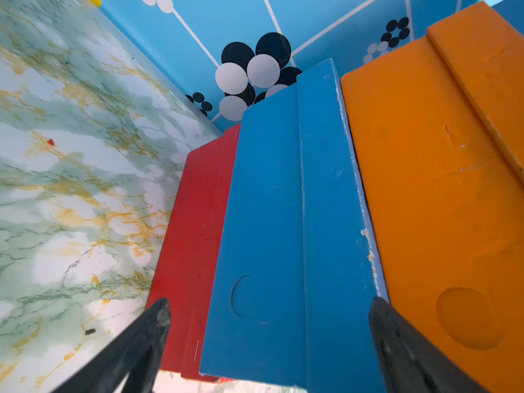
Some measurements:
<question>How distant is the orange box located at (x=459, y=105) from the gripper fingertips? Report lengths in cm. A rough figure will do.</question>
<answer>About 18 centimeters</answer>
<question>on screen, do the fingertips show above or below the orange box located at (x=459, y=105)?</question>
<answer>Below</answer>
